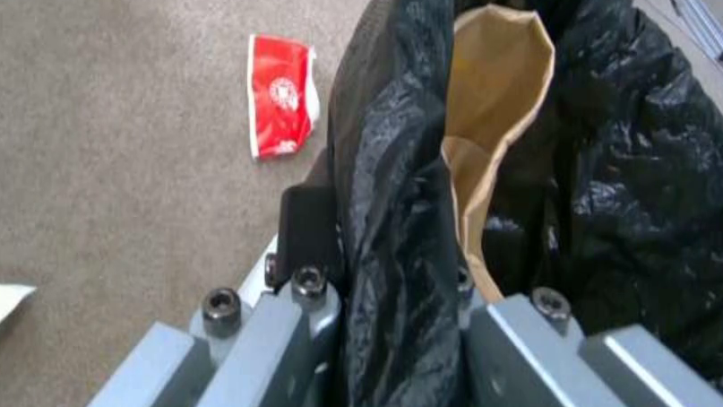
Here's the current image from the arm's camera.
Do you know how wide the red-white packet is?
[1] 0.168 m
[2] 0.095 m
2
